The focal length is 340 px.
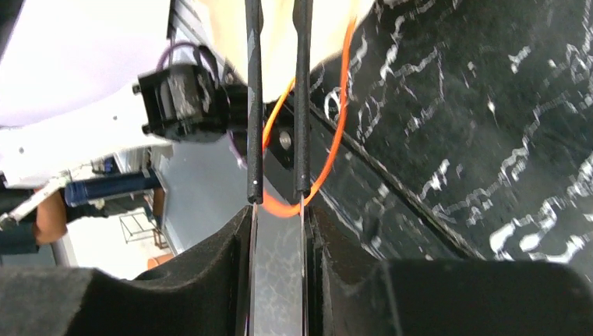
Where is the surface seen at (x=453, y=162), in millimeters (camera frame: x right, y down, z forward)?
(126, -4, 269)

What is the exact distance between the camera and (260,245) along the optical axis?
51.7 cm

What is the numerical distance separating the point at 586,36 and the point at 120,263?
2.747 meters

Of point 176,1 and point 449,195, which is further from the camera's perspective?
point 176,1

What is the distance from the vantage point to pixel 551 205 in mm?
223

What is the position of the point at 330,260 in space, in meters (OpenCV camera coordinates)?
(0.008, 0.023, 0.082)

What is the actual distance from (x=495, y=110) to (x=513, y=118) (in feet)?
0.044

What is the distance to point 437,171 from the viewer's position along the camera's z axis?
0.921 feet

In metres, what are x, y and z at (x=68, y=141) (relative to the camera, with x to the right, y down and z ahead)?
(-0.252, -0.029, 0.372)

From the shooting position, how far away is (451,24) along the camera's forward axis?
256mm

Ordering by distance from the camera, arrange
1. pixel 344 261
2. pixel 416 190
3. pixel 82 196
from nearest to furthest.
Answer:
1. pixel 344 261
2. pixel 416 190
3. pixel 82 196

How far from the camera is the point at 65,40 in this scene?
1.793 feet

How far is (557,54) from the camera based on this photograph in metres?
0.209

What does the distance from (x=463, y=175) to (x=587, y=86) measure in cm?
9.5

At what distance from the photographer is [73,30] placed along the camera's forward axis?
0.545m

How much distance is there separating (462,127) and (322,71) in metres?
0.163

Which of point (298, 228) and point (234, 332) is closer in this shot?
point (234, 332)

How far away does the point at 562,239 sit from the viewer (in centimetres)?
22.0

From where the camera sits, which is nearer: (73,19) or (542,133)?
(542,133)

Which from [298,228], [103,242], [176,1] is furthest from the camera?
[103,242]

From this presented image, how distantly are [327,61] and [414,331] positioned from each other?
35.3 centimetres

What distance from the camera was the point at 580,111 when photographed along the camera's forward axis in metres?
0.205

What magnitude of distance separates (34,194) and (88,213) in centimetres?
112.0
